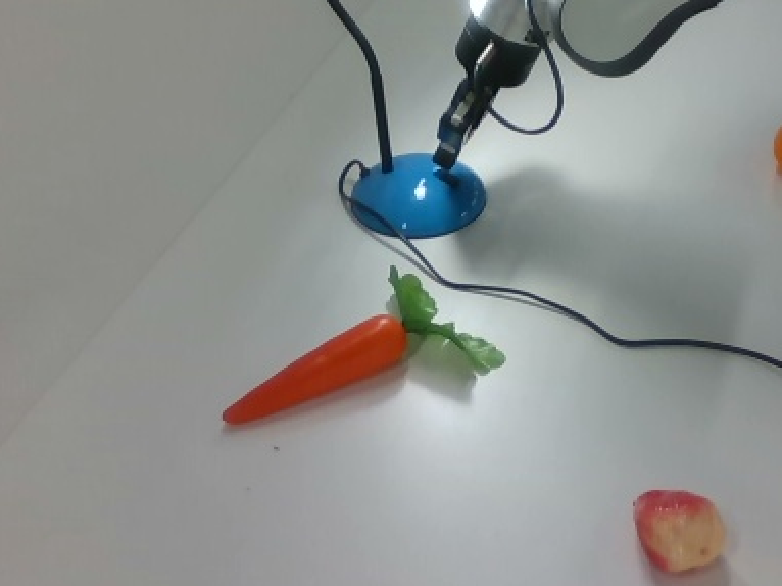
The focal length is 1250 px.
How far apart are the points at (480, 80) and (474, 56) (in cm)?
2.4
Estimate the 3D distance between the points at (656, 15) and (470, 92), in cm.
24.6
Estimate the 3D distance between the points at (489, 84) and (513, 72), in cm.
2.5
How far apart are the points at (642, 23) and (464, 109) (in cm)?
24.3
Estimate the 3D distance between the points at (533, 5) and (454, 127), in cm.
14.0
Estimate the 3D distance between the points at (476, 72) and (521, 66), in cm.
4.1
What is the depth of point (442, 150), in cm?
122.1
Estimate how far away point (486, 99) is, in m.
1.17
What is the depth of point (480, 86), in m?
1.14
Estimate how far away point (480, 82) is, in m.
1.14
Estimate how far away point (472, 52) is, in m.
1.13
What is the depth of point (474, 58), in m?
1.13
